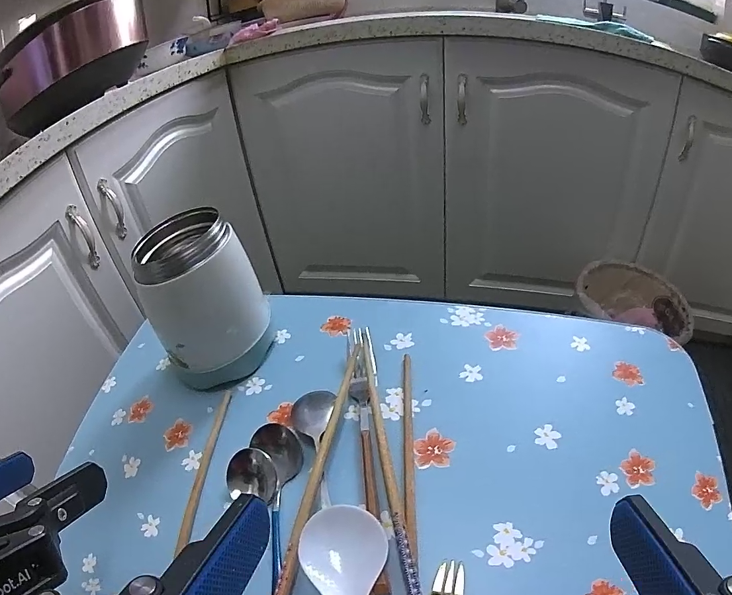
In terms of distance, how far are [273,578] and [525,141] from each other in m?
0.812

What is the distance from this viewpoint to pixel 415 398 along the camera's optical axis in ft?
0.991

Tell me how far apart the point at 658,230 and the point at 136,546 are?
104.0 centimetres

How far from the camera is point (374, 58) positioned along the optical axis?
2.313 ft

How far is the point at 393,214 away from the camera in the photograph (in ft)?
3.081

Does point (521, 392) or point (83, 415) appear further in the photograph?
point (83, 415)

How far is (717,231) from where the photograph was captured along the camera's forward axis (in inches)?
26.83

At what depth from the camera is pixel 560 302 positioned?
0.948 m

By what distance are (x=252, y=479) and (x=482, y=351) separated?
0.208 meters

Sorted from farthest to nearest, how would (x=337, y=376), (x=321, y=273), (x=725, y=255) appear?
(x=321, y=273) → (x=725, y=255) → (x=337, y=376)

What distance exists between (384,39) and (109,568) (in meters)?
0.856

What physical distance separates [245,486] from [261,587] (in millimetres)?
68

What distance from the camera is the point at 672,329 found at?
699mm

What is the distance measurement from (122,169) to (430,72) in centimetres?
56.4

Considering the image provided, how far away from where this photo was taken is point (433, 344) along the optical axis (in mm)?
343

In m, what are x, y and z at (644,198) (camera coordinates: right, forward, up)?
(0.576, 0.717, 0.248)

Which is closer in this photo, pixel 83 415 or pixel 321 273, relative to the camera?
pixel 83 415

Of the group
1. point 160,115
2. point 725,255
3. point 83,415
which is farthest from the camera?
point 725,255

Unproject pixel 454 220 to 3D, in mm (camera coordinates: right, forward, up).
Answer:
(194, 906, 180)

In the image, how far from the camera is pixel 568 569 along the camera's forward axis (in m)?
0.183

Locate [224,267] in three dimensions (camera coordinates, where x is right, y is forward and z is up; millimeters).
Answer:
(-108, 299, 26)

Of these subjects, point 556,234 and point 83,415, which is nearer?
point 83,415

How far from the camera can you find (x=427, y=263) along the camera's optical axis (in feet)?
3.300
